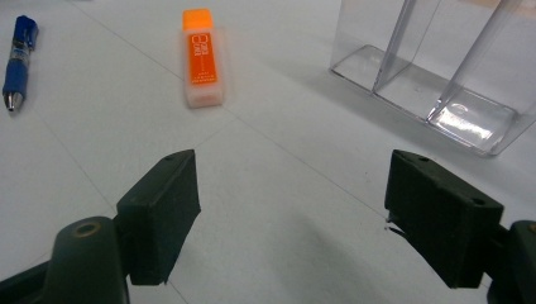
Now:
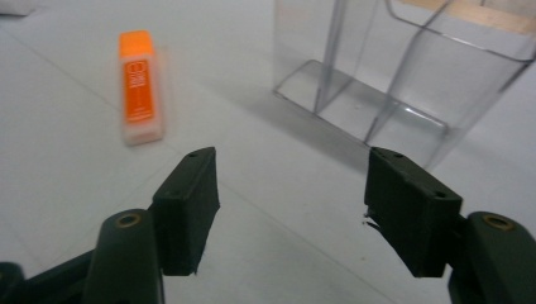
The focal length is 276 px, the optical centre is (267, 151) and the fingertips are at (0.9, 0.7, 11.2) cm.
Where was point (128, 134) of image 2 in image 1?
[191, 96]
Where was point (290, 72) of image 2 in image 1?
[346, 55]
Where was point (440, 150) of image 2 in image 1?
[509, 133]
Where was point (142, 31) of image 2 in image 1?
[204, 9]
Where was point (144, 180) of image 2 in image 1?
[205, 139]
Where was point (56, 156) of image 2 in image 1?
[122, 112]
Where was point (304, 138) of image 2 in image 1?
[362, 113]
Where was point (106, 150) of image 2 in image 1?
[168, 110]
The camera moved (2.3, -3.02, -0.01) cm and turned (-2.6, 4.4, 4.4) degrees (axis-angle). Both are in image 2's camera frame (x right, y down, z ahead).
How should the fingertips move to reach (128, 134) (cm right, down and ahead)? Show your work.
Same point in image 1: (191, 96)
Lens distortion: small
With the camera's turn undone = (191, 96) rotated by (2.6, -4.4, -4.4) degrees = (162, 88)
Shift in y = 88 - 134 = -46 px
Pixels from centre = 88 - 151 = -63 px
Depth = (focal length · move down - pixels from centre · move ahead) / shift = (276 · (-3.02) - (-63) · (-0.01)) / (-46) = (-833.52 - 0.63) / (-46) = -834.15 / (-46) = 18.1 cm
Right of the camera = (x - centre x) · depth / focal length = (128 - 267) · 18.1 / 276 = -9.1 cm
Down from the camera = (y - centre y) · depth / focal length = (134 - 151) · 18.1 / 276 = -1.1 cm
From the fingertips = (right, down, depth) - fingertips = (-9.1, -1.1, 18.1) - (0.9, 0.7, 11.2) = (-10.0, -1.8, 6.9) cm
Between the fingers? no
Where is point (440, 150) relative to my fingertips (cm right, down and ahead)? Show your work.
Same point in image 1: (509, 133)
Lens distortion: small
With the camera's turn undone = (509, 133) rotated by (2.6, -4.4, -4.4) degrees = (473, 105)
Shift in y = 105 - 150 = -45 px
Pixels from centre = 105 - 151 = -46 px
Depth = (focal length · move down - pixels from centre · move ahead) / shift = (276 · (-3.02) - (-46) · (-0.01)) / (-45) = (-833.52 - 0.46) / (-45) = -833.98 / (-45) = 18.5 cm
Right of the camera = (x - centre x) · depth / focal length = (440 - 267) · 18.5 / 276 = 11.6 cm
Down from the camera = (y - centre y) · depth / focal length = (150 - 151) · 18.5 / 276 = -0.1 cm
From the fingertips = (right, down, depth) - fingertips = (11.6, -0.1, 18.5) - (0.9, 0.7, 11.2) = (10.7, -0.8, 7.3) cm
Between the fingers? no
